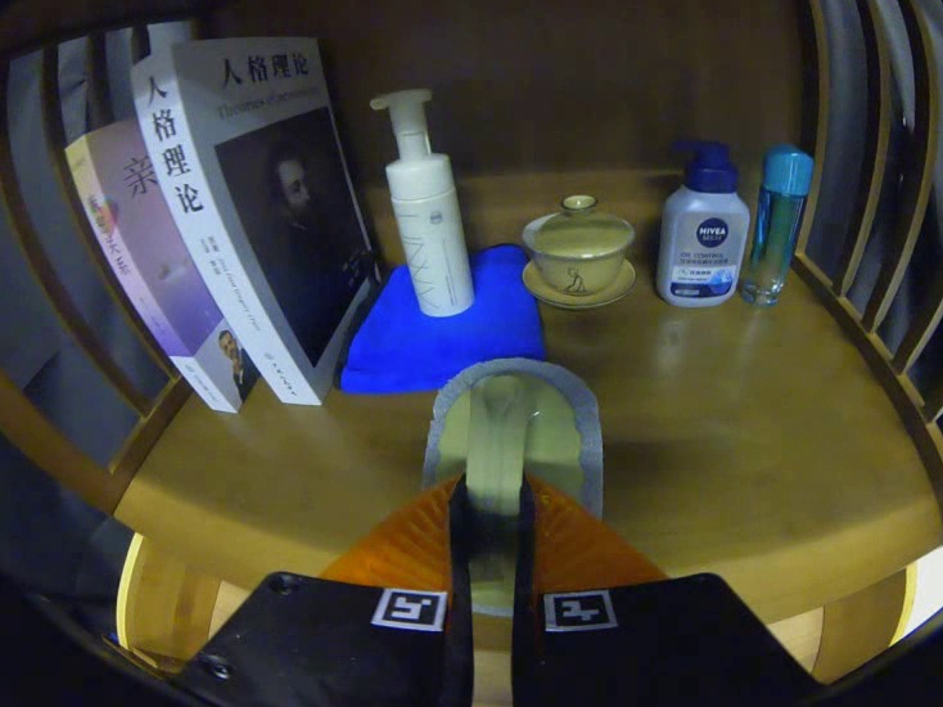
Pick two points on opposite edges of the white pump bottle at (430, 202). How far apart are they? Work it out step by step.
Real size ≈ 4.2 cm
Edges: (393, 210), (458, 197)
Size in the image = √((458 - 393)² + (210 - 197)²) = 66 px
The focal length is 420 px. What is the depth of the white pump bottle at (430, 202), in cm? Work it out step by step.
Depth = focal length · real size / size in the image = 420 · 4.2 / 66 = 26.7 cm
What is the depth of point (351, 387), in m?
0.260
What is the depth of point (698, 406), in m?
0.226
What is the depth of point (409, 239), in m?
0.267
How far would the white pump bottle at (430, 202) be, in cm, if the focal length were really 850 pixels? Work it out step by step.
Depth = focal length · real size / size in the image = 850 · 4.2 / 66 = 54.1 cm
